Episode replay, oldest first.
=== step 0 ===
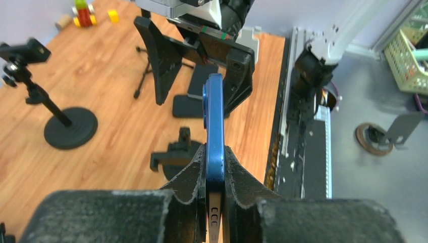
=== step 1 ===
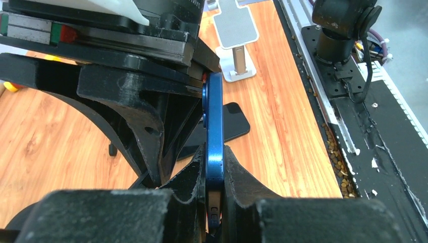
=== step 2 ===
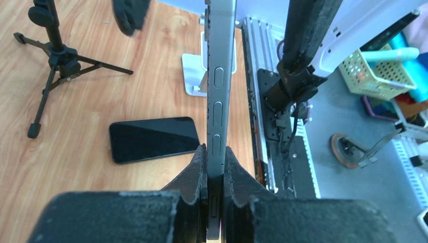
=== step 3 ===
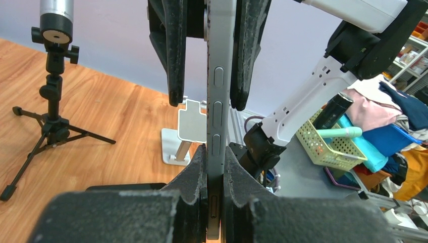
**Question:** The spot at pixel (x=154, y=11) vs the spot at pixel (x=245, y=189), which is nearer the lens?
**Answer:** spot at pixel (x=245, y=189)

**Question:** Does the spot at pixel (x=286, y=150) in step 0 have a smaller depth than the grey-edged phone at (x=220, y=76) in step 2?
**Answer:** No.

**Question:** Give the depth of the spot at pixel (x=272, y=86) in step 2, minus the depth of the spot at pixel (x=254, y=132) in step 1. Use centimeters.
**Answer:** 11.5

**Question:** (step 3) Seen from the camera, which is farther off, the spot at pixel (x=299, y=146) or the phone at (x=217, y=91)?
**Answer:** spot at pixel (x=299, y=146)

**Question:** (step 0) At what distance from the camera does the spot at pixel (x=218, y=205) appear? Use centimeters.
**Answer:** 9.8

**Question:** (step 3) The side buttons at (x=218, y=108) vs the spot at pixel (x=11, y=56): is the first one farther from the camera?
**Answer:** No.

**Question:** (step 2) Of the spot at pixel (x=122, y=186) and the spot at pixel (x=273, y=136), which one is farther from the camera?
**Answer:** spot at pixel (x=273, y=136)

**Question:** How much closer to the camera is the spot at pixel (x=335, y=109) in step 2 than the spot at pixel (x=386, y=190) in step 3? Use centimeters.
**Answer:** 41.8

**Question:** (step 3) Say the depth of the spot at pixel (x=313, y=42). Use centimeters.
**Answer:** 68.5

